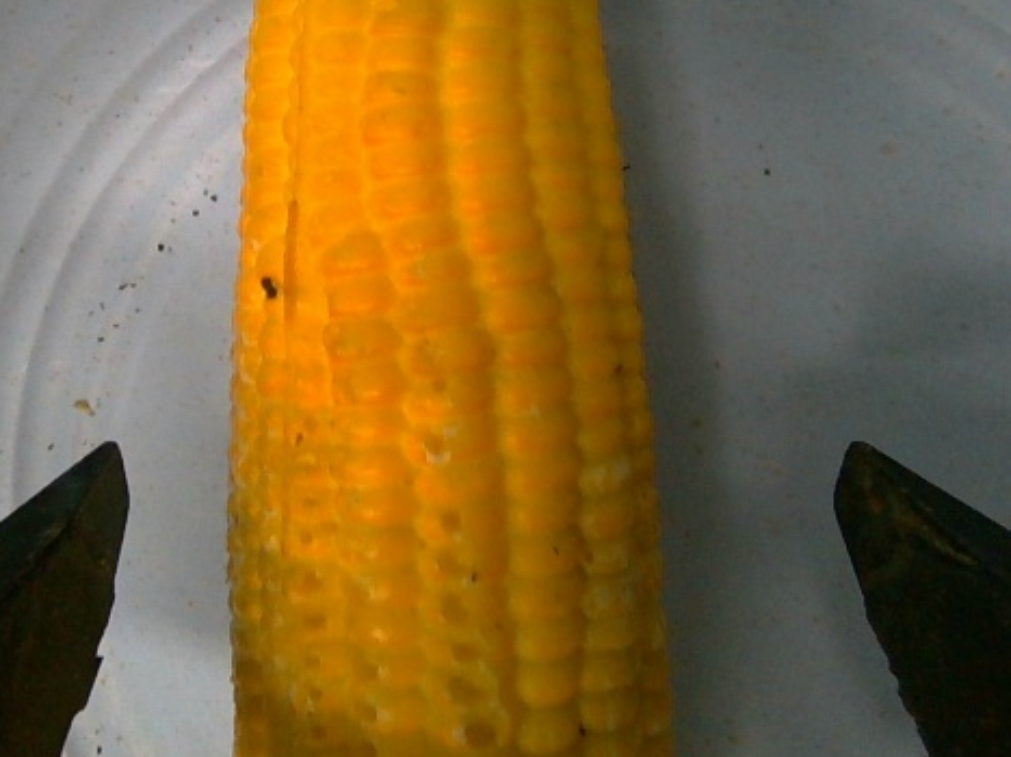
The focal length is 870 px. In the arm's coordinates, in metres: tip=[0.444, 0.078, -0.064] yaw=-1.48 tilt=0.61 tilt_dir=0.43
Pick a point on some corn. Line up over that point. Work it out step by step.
Corn: pixel (444, 306)
Where the gripper would land: (460, 465)
Error right in the picture ≈ 0.001 m
Error up in the picture ≈ 0.018 m
Picture right, in the arm's axes = (cos(yaw), sin(yaw)) = (cos(-1.48), sin(-1.48)) = (0.091, -0.996)
Picture up, in the arm's axes = (-sin(yaw), cos(yaw)) = (0.996, 0.091)
Move = error right × picture right + error up × picture up = 0.001 × (0.091, -0.996) + 0.018 × (0.996, 0.091) = (0.018, 0.001) m
New position = tip + move = (0.444, 0.078) + (0.018, 0.001) = (0.462, 0.079) m
Distance to move = √(0.018² + 0.001²) = 0.018 m
Lined up to begin with (within 0.02 m)? 0.018 < 0.02, so yes
